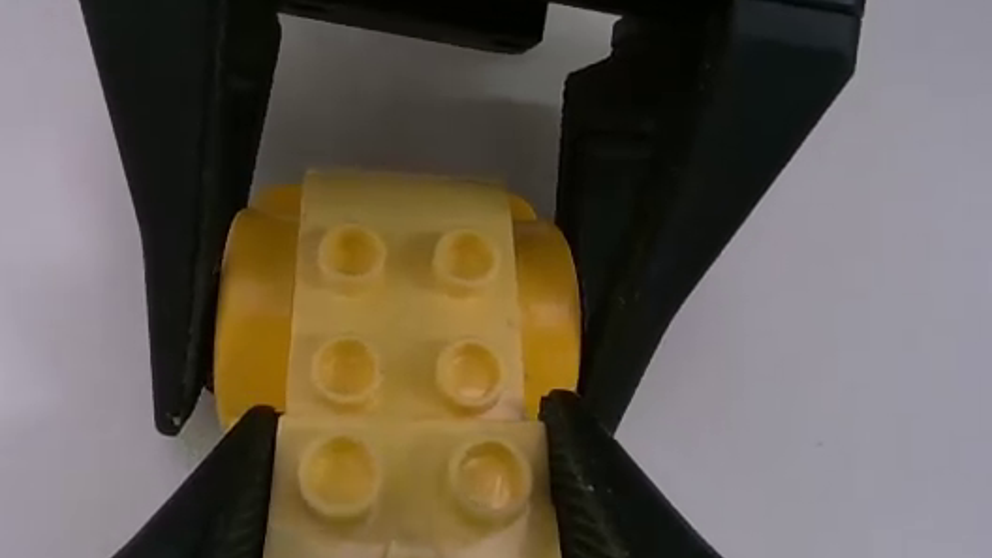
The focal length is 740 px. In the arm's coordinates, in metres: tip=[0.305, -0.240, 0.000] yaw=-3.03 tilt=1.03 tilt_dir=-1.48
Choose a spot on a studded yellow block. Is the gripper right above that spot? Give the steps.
Studded yellow block: at (410, 510)
Spot straight below the gripper: (410, 442)
Error right in the image ~ 0.000 m
Error up in the image ~ -0.010 m
Image right, in the arm's axes = (cos(yaw), sin(yaw)) = (cos(-3.03), sin(-3.03)) = (-0.994, -0.111)
Image up, in the arm's axes = (-sin(yaw), cos(yaw)) = (0.111, -0.994)
Move = error right * image right + error up * image up = 0.000 * (-0.994, -0.111) + (-0.010) * (0.111, -0.994) = (-0.001, 0.010) m
New position = tip + move = (0.305, -0.240) + (-0.001, 0.010) = (0.304, -0.230) m
Length of the move = sqrt((-0.001)**2 + 0.010**2) = 0.010 m
Lined up (within 0.02 m)? 0.010 < 0.02, so yes
